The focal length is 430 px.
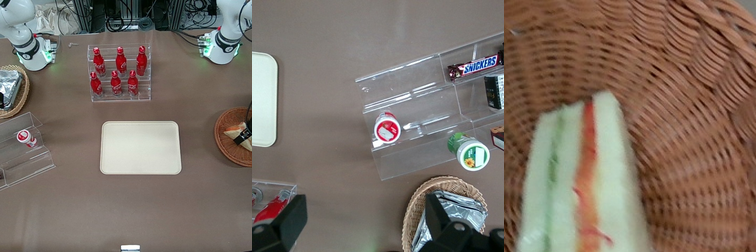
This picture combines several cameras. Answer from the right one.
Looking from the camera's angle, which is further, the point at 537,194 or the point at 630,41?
the point at 630,41

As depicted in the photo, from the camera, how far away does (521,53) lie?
0.270 metres

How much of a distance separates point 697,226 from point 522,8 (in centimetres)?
15.8

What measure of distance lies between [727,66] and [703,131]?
4.5cm

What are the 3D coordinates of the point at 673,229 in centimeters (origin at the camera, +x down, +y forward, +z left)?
(6.3, 25.8, -2.6)

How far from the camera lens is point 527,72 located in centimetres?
26.8

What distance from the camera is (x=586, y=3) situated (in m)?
0.246

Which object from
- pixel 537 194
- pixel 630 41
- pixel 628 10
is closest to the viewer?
pixel 537 194

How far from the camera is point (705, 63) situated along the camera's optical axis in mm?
237

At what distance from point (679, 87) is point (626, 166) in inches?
2.64

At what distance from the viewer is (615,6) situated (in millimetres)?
240

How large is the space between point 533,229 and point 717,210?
0.110 meters

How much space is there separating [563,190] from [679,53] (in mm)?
101

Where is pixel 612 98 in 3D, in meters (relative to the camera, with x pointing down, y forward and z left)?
(-0.014, 0.237, 0.008)

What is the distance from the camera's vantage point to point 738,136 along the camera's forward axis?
9.94 inches

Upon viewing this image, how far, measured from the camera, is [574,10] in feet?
0.833

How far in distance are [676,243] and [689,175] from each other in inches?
1.72

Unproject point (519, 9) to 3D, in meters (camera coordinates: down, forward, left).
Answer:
(-0.063, 0.256, 0.059)

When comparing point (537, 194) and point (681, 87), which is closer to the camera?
point (537, 194)

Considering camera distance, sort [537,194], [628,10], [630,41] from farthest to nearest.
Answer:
[630,41]
[628,10]
[537,194]

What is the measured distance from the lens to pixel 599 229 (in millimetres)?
190

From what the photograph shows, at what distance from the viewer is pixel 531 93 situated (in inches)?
10.56
